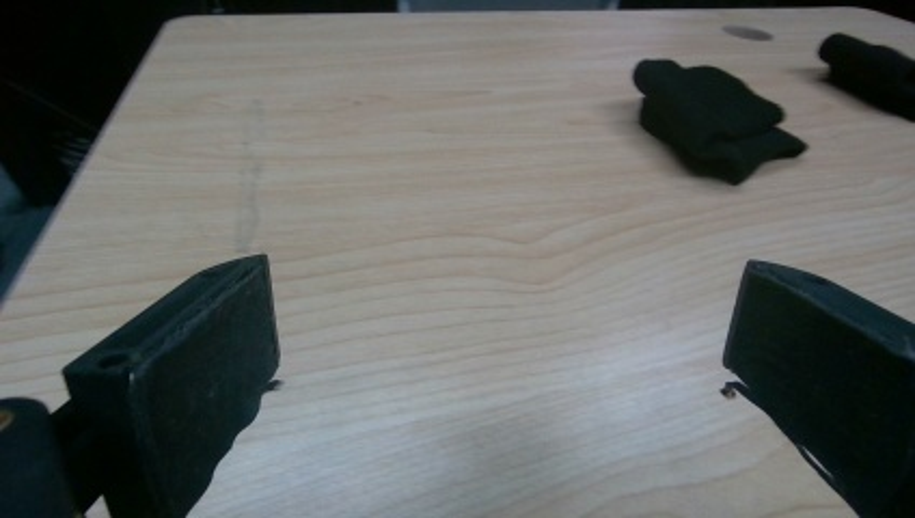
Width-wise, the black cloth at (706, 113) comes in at 9.1 cm.
